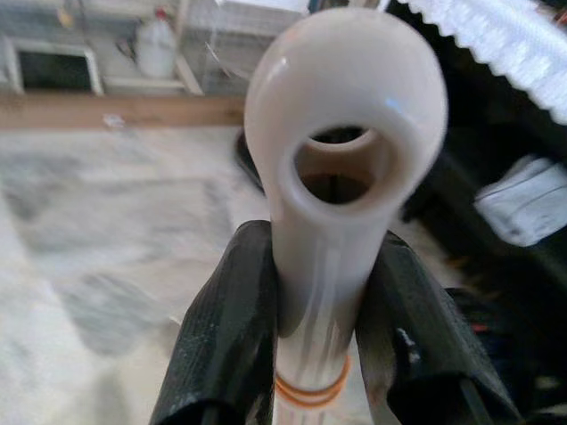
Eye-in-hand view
Work out how far the pale broom handle @ (331, 221) is from the camera's viewpoint.
6.1 cm.
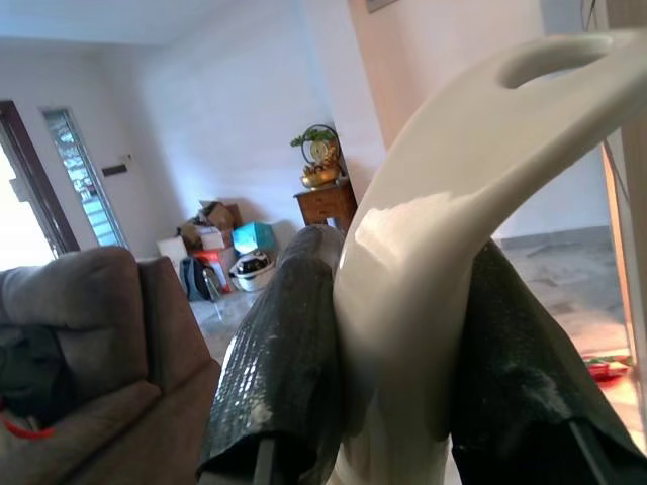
Work out how far the point at (370, 446) is from the camera's viewpoint.
6.9 cm.
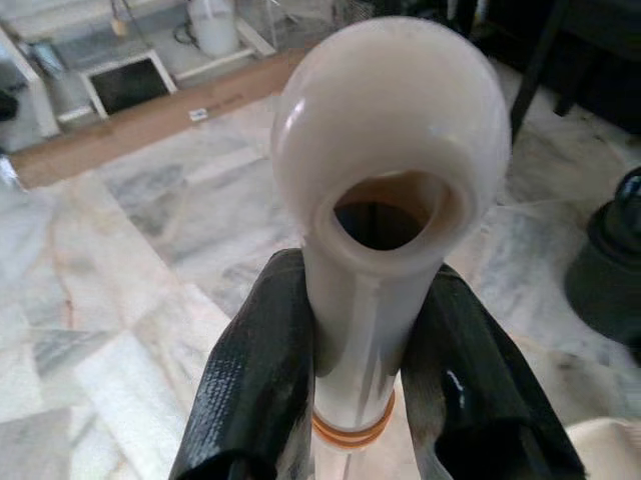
Work out how far the broom handle @ (385, 201) is from the camera's viewpoint.
6.5 cm.
